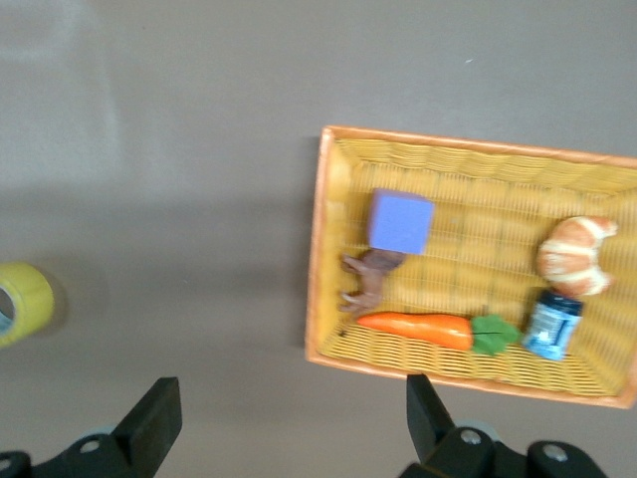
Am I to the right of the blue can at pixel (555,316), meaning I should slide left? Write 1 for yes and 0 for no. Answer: 0
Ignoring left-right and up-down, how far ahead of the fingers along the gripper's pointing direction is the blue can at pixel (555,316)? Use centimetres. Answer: 28.1
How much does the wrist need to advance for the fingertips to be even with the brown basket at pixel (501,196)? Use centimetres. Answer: 32.0
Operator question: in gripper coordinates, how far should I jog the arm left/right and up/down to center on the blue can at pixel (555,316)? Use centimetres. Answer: right by 29.2 and down by 6.3
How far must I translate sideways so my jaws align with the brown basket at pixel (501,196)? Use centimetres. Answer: right by 23.8
